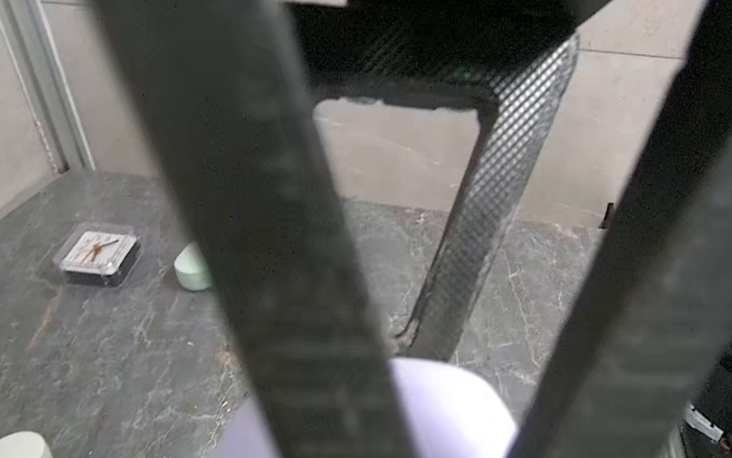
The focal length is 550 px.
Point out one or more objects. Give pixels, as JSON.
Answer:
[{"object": "mint green case", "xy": [192, 267]}, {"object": "small clear box", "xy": [98, 254]}]

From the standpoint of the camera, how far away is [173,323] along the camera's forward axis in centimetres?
52.8

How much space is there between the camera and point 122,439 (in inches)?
16.74

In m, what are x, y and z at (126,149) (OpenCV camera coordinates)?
(-0.323, -0.098, 0.811)

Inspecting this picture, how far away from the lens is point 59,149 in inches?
31.65

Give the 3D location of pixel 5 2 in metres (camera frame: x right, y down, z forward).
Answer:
(-0.411, -0.241, 0.712)

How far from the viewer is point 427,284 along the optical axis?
4.25 inches

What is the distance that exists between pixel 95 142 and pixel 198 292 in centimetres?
36.9

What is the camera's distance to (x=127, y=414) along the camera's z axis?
44.4 cm

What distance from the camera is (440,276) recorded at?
107 millimetres

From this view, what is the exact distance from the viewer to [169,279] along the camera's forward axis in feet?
1.910

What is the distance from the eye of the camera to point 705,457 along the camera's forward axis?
36.9 centimetres
